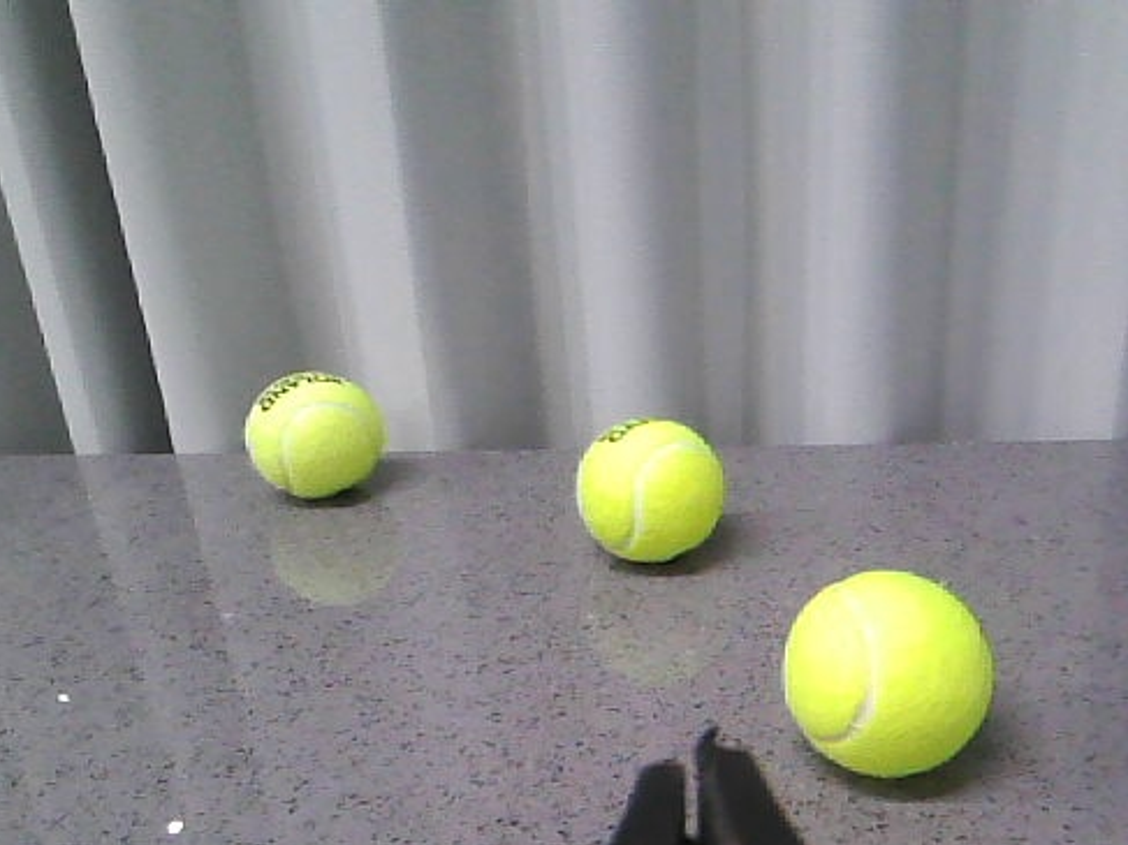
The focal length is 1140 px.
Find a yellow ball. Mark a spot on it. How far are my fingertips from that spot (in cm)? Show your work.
Where the fingertips would meet: at (707, 841), depth ~ 11.7 cm
Yellow ball: at (311, 429), depth ~ 58.7 cm
Forward = object depth - fingertip depth = 58.7 - 11.7 = 47.0 cm
Right of the fingertips ~ -19.1 cm
Down from the fingertips ~ -8.3 cm
Straight-line distance = sqrt(forward**2 + right**2 + down**2) = sqrt(47.0**2 + (-19.1)**2 + (-8.3)**2) = 51.4 cm
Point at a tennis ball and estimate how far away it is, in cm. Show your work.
Location: (888, 660)
Opposite edges: (813, 599), (960, 746)
Size in the image = sqrt((960 - 813)**2 + (746 - 599)**2) = 208 px
Physical size ~ 6.5 cm
Depth = focal length * physical size / size in the image = 1140 * 6.5 / 208 = 35.6 cm
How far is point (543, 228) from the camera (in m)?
0.658
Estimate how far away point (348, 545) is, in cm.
57.2
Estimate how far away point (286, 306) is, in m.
0.681
